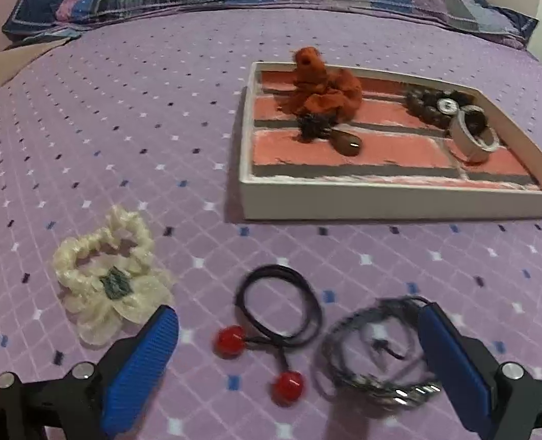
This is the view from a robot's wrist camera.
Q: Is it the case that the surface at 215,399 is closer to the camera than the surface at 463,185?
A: yes
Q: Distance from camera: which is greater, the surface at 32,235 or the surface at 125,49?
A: The surface at 125,49 is further.
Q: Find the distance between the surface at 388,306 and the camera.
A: That's 6.4in.
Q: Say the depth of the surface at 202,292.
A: The depth is 7.1in.
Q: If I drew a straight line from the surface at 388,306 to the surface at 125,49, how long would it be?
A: The distance is about 27.2in.
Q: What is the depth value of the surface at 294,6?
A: Maybe 33.3in.
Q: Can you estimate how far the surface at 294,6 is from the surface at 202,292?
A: Somewhere around 39.2in.
